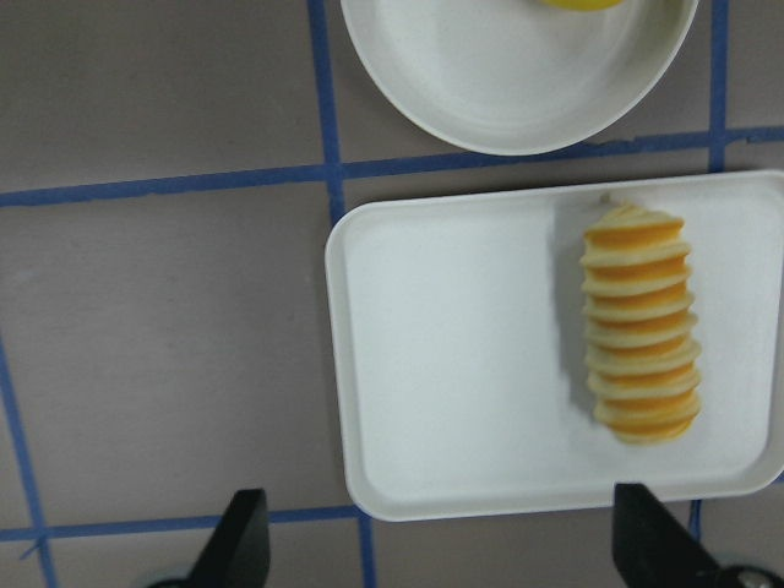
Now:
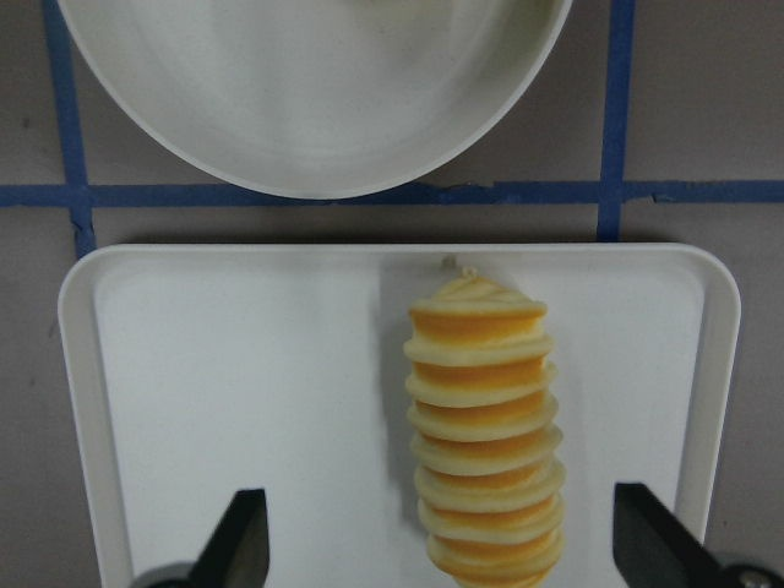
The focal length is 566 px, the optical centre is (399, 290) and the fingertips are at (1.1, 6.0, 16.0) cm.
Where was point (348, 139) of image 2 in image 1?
[534, 113]
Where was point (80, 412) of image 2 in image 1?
[337, 334]
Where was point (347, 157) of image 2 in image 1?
[535, 126]
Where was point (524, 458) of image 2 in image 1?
[678, 330]
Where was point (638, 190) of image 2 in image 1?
[737, 135]
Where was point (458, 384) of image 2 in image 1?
[630, 278]
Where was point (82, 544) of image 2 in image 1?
[326, 451]
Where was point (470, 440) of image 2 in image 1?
[639, 319]
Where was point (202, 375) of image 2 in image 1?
[422, 299]
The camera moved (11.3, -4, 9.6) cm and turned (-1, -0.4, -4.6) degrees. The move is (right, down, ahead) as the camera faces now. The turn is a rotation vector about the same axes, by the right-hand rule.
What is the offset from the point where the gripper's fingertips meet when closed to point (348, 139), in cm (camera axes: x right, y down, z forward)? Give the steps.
Match in image 1: (534, 113)
Lens distortion: small
With the camera's turn undone = (534, 113) rotated by (1, 0.4, 4.6) degrees = (553, 113)
Disparity in x = 553 - 348 = 205 px
Pixels from centre = 553 - 399 = 154 px
Depth = (focal length × move right - pixels from centre × move ahead) / disparity = (566 × 11.3 - 154 × 9.6) / 205 = (6395.8 - 1478.4) / 205 = 4917.4 / 205 = 24.0 cm
Right of the camera = (x - centre x) × depth / focal length = (348 - 399) × 24.0 / 566 = -2.2 cm
Down from the camera = (y - centre y) × depth / focal length = (139 - 290) × 24.0 / 566 = -6.4 cm
Offset = (right, down, depth) - fingertips = (-2.2, -6.4, 24.0) - (1.1, 6.0, 16.0) = (-3.3, -12.4, 8.0) cm
Between the fingers? no
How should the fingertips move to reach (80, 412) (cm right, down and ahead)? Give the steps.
Match in image 1: (337, 334)
Lens distortion: small
With the camera's turn undone = (337, 334) rotated by (1, 0.4, 4.6) degrees = (338, 319)
Disparity in x = 338 - 80 = 258 px
Pixels from centre = 338 - 399 = -61 px
Depth = (focal length × move right - pixels from centre × move ahead) / disparity = (566 × 11.3 - (-61) × 9.6) / 258 = (6395.8 - (-585.6)) / 258 = 6981.4 / 258 = 27.1 cm
Right of the camera = (x - centre x) × depth / focal length = (80 - 399) × 27.1 / 566 = -15.3 cm
Down from the camera = (y - centre y) × depth / focal length = (412 - 290) × 27.1 / 566 = 5.8 cm
Offset = (right, down, depth) - fingertips = (-15.3, 5.8, 27.1) - (1.1, 6.0, 16.0) = (-16.4, -0.2, 11.1) cm
Between the fingers? no
